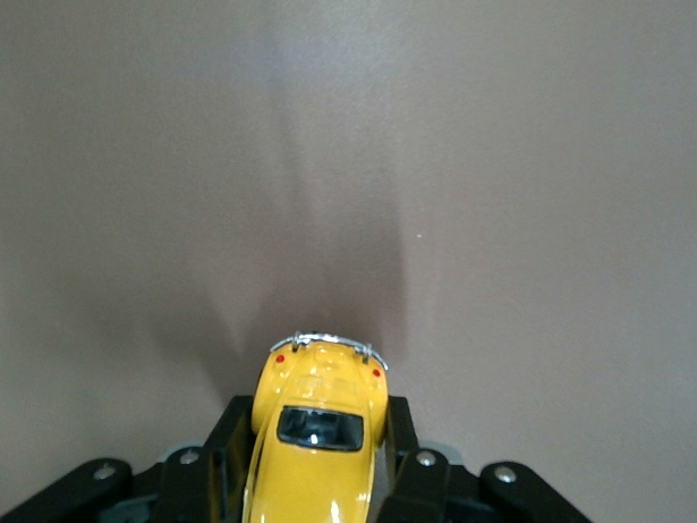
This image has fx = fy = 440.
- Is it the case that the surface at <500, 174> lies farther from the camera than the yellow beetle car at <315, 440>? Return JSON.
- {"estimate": true}
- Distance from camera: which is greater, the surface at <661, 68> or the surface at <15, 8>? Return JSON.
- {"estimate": "surface at <661, 68>"}
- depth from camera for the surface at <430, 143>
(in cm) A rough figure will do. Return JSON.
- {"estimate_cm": 16}
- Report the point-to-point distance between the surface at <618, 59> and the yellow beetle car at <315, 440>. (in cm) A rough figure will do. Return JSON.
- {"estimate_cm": 17}
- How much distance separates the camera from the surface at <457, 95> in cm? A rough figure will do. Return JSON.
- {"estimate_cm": 16}
